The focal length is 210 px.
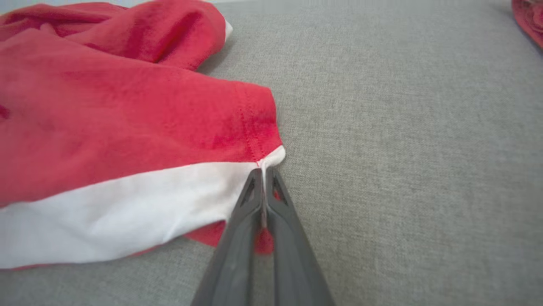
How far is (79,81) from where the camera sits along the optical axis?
10.6 centimetres

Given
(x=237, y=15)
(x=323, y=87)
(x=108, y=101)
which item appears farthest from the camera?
(x=237, y=15)

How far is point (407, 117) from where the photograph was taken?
11.8cm

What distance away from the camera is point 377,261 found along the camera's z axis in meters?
0.08

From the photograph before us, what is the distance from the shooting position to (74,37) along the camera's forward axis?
136mm

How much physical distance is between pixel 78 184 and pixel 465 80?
0.22 metres

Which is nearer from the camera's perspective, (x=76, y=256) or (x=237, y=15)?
(x=76, y=256)

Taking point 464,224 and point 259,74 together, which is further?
point 259,74

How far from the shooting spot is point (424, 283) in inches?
3.07

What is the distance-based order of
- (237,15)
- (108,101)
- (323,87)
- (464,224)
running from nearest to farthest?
(464,224) < (108,101) < (323,87) < (237,15)

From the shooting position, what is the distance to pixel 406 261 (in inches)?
3.26

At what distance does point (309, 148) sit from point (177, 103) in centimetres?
7.7

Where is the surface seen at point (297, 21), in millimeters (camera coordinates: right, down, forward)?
(26, -149, 207)

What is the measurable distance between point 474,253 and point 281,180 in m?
0.08

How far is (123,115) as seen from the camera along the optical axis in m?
0.10

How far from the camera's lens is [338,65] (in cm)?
15.2

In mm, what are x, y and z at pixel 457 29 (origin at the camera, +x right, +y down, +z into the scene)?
(154, -115, 163)

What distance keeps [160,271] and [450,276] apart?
0.402 feet

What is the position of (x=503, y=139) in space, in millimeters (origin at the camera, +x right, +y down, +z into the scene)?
(120, -15, 102)

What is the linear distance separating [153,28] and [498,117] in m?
0.23

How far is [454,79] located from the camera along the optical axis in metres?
0.13

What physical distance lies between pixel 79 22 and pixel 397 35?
26.5 cm

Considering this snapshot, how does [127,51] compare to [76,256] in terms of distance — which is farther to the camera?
[127,51]
